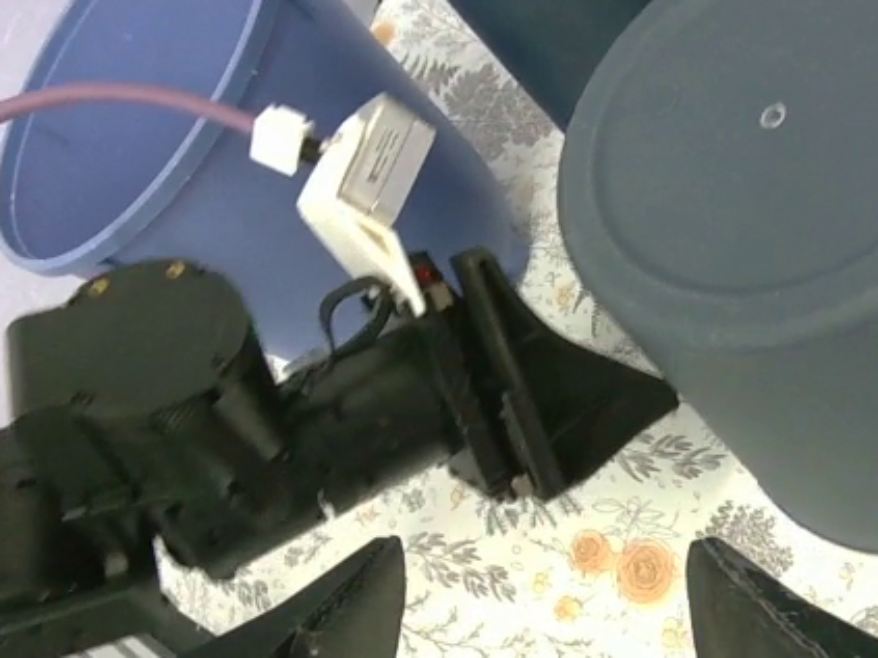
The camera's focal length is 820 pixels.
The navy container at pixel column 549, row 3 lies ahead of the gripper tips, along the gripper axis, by 0.271 m.
